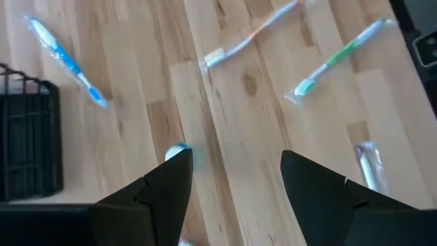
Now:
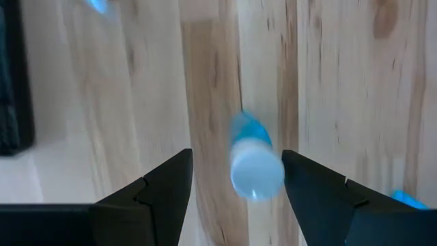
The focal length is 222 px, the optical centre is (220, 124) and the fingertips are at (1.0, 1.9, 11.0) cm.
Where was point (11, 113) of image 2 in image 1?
[54, 168]
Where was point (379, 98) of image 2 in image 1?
[261, 126]
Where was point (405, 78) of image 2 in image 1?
[271, 114]
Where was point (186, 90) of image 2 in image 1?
[152, 139]
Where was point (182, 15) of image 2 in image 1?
[146, 100]
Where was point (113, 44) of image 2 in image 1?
[110, 122]
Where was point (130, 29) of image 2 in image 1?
[119, 113]
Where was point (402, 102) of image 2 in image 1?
[274, 126]
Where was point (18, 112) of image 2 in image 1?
[57, 168]
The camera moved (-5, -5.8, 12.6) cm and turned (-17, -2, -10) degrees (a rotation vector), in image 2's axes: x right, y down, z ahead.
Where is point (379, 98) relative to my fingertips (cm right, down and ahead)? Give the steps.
In image 1: (261, 126)
Lens distortion: small
Corrected for the turn = (261, 126) rotated by (17, 2, 10) degrees = (276, 67)
Disparity in x = 276 - 379 = -103 px
Pixels from centre = 276 - 220 = 56 px
Depth = (focal length * move right - pixels from centre * move ahead) / disparity = (222 * (-5) - 56 * 12.6) / (-103) = (-1110 - 705.6) / (-103) = -1815.6 / (-103) = 17.6 cm
Right of the camera ~ 12.8 cm
Down from the camera ~ -2.1 cm
Offset = (right, down, depth) - fingertips = (12.8, -2.1, 17.6) - (1.0, 1.9, 11.0) = (11.8, -4.0, 6.6) cm
Would closing now pinch that exact spot? no
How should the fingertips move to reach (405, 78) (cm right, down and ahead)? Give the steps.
In image 1: (271, 114)
Lens distortion: small
Corrected for the turn = (271, 114) rotated by (17, 2, 10) degrees = (289, 56)
Disparity in x = 289 - 405 = -116 px
Pixels from centre = 289 - 220 = 69 px
Depth = (focal length * move right - pixels from centre * move ahead) / disparity = (222 * (-5) - 69 * 12.6) / (-116) = (-1110 - 869.4) / (-116) = -1979.4 / (-116) = 17.1 cm
Right of the camera ~ 14.5 cm
Down from the camera ~ -3.6 cm
Offset = (right, down, depth) - fingertips = (14.5, -3.6, 17.1) - (1.0, 1.9, 11.0) = (13.5, -5.5, 6.1) cm
Would closing now pinch that exact spot? no
